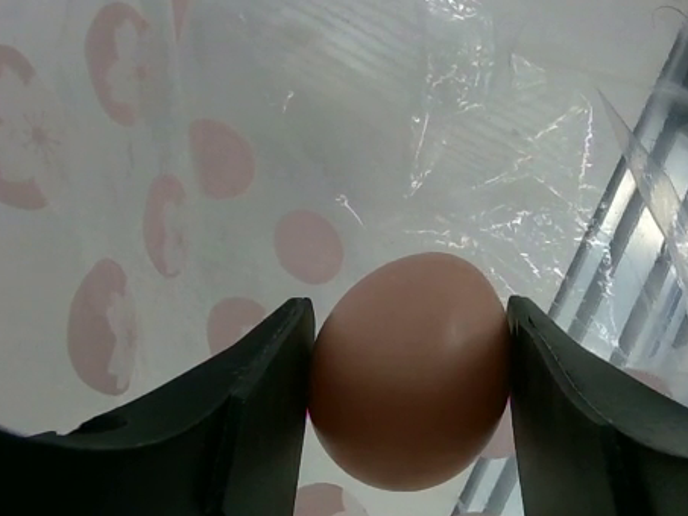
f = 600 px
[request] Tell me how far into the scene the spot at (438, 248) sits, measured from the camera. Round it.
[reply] 28 cm.
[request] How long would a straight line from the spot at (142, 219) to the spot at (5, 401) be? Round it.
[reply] 9 cm.
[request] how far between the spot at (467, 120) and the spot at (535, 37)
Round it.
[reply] 5 cm.
